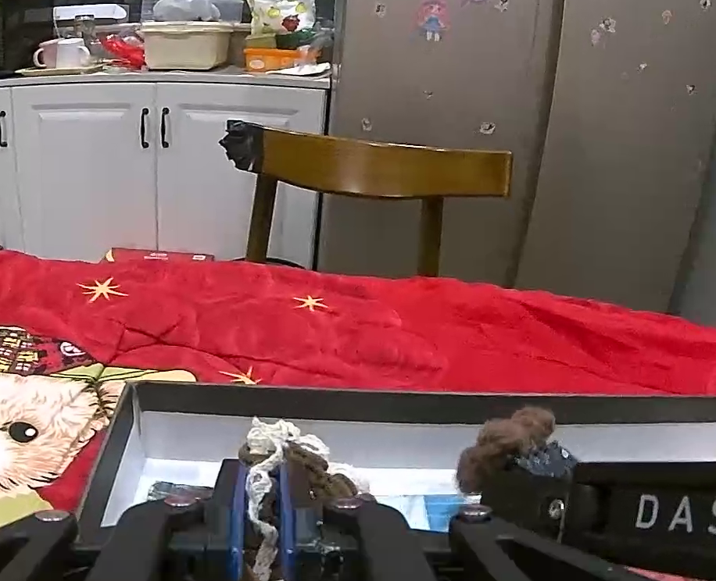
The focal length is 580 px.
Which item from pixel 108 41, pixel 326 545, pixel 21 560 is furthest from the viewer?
pixel 108 41

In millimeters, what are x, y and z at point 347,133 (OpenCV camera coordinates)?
(-16, -331, 1206)

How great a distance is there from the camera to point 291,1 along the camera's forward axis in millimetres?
1598

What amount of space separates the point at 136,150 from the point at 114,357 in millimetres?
1385

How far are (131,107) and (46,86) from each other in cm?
27.1

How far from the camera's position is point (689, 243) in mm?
1402

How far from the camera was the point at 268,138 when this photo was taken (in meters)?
0.921

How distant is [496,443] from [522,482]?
0.035m

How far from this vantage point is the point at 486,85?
117.0 cm

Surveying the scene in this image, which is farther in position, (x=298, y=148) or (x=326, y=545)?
(x=298, y=148)

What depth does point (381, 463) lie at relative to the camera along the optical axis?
0.233 m

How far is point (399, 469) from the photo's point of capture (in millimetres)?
234

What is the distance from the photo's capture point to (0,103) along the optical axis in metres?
1.426

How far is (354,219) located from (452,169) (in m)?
0.416

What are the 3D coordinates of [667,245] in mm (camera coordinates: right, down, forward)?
(791, -126, 1335)

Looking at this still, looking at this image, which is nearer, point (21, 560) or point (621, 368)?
point (21, 560)

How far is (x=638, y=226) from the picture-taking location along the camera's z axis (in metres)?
1.308

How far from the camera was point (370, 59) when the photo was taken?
113.9 cm

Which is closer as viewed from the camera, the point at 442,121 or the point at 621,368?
the point at 621,368

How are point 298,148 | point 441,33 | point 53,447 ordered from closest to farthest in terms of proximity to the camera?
1. point 53,447
2. point 298,148
3. point 441,33

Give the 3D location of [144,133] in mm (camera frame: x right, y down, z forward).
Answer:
(-575, -448, 1510)

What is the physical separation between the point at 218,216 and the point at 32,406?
56.55 inches

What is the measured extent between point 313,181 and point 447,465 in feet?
2.509
